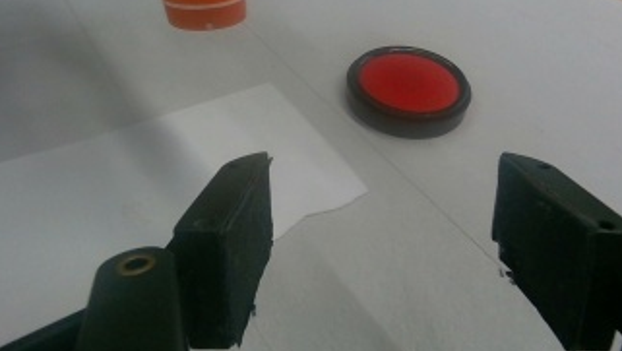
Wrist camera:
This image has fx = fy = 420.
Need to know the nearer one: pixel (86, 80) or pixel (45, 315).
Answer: pixel (45, 315)
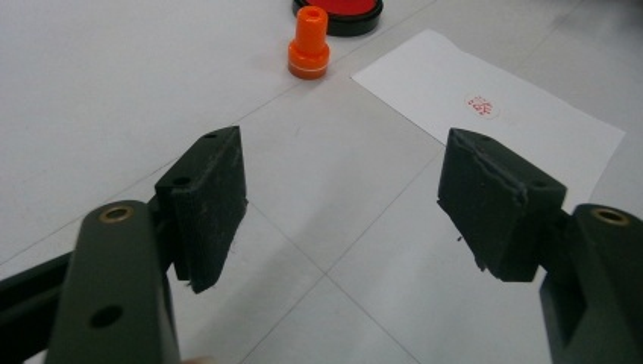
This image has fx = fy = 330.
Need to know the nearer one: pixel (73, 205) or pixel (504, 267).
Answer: pixel (504, 267)
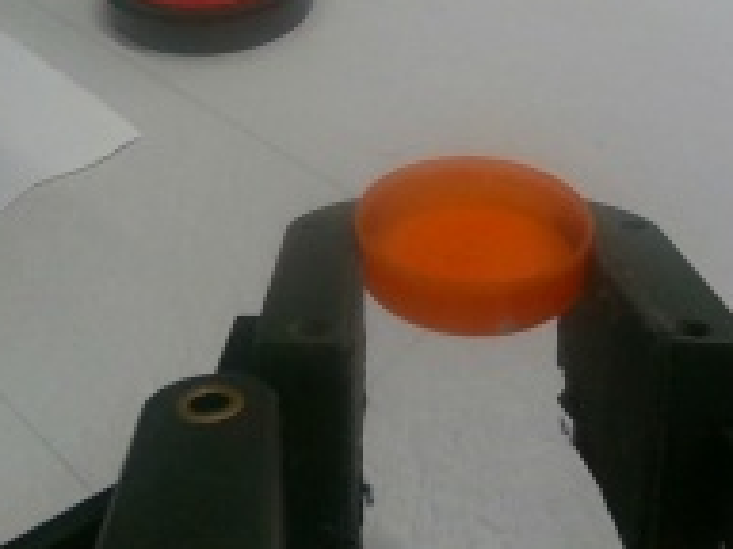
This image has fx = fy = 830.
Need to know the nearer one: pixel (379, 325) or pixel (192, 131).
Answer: pixel (379, 325)
